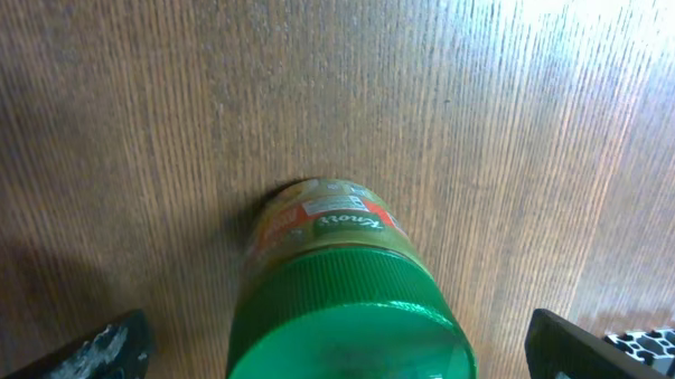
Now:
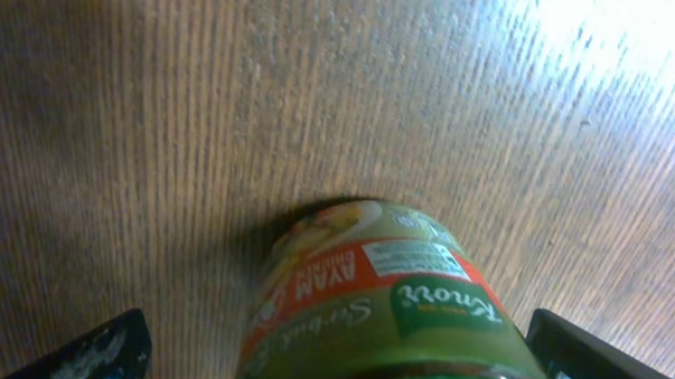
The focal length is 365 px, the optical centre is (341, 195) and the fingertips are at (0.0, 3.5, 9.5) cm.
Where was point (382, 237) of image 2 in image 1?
[314, 197]
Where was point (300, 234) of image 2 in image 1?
[268, 208]
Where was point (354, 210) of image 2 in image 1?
[300, 186]
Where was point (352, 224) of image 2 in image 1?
[297, 193]
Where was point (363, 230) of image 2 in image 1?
[303, 196]
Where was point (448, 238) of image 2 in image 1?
[363, 193]
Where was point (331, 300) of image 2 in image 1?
[282, 233]
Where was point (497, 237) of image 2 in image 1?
[411, 191]
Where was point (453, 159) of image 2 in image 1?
[364, 142]
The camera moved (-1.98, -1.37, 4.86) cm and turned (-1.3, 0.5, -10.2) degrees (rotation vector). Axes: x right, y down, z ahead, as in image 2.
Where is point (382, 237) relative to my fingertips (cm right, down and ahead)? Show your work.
Same point in image 1: (314, 197)
Lens distortion: small
With the camera's turn undone = (314, 197) rotated by (1.3, -0.5, 10.2) degrees = (312, 184)
Disparity in x = 312 − 382 = -70 px
Pixels from centre = 312 − 341 = -29 px
Depth = (focal length × move right − pixels from centre × move ahead) ÷ disparity = (365 × (-1.98) − (-29) × 4.86) ÷ (-70) = (-722.7 − (-140.94)) ÷ (-70) = -581.76 ÷ (-70) = 8.3 cm
Right of the camera = (x − centre x) × depth ÷ focal length = (382 − 341) × 8.3 ÷ 365 = 0.9 cm
Down from the camera = (y − centre y) × depth ÷ focal length = (237 − 195) × 8.3 ÷ 365 = 1.0 cm
Offset = (right, down, depth) − fingertips = (0.9, 1.0, 8.3) − (0.0, 3.5, 9.5) = (0.9, -2.5, -1.2) cm
Would the fingertips close on that exact spot? no
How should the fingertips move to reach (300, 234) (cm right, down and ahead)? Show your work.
Same point in image 1: (268, 208)
Lens distortion: small
With the camera's turn undone = (268, 208) rotated by (1.3, -0.5, 10.2) degrees = (264, 186)
Disparity in y = 186 − 234 = -48 px
Pixels from centre = 186 − 195 = -9 px
Depth = (focal length × move down − pixels from centre × move ahead) ÷ disparity = (365 × (-1.37) − (-9) × 4.86) ÷ (-48) = (-500.05 − (-43.74)) ÷ (-48) = -456.31 ÷ (-48) = 9.5 cm
Right of the camera = (x − centre x) × depth ÷ focal length = (300 − 341) × 9.5 ÷ 365 = -1.1 cm
Down from the camera = (y − centre y) × depth ÷ focal length = (234 − 195) × 9.5 ÷ 365 = 1.0 cm
Offset = (right, down, depth) − fingertips = (-1.1, 1.0, 9.5) − (0.0, 3.5, 9.5) = (-1.1, -2.5, 0.0) cm
Would the fingertips close on that exact spot? no
